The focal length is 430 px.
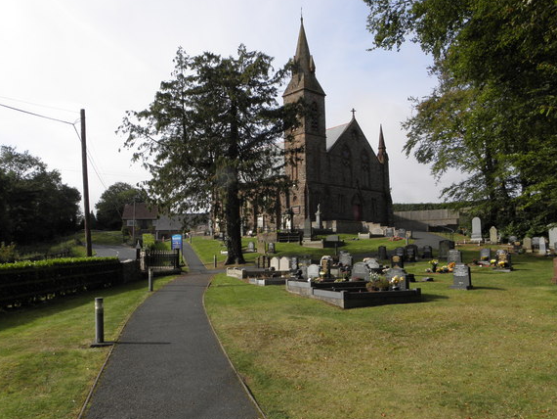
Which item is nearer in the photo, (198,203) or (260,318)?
(260,318)

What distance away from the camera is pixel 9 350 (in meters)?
8.86

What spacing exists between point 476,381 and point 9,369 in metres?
7.69

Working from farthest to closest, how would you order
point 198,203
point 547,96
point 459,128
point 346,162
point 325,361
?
point 346,162
point 198,203
point 459,128
point 547,96
point 325,361

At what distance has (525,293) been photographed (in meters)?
14.0

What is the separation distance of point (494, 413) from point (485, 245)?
31.1 m

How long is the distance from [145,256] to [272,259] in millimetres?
8821

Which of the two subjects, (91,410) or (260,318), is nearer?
(91,410)

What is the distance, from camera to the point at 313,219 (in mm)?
52589

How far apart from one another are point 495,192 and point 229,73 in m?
20.5

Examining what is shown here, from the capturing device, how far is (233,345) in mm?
8972

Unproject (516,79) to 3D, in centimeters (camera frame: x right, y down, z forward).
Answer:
(676, -368, 1253)

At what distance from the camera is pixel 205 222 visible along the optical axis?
3178cm

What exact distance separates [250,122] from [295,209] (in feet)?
78.1

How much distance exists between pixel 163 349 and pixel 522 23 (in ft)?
34.4

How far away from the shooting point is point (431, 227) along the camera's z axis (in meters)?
60.3

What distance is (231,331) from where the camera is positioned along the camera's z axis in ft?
33.4

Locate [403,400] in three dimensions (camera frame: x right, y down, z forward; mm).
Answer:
(1664, 2554, 5831)

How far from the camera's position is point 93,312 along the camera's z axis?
13.5 m

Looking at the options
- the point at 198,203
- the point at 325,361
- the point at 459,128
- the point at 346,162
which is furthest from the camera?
the point at 346,162

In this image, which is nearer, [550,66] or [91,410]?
[91,410]

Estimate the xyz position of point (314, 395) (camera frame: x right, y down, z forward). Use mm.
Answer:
(506, 2635, 6182)

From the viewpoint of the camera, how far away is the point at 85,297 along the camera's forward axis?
58.1 feet
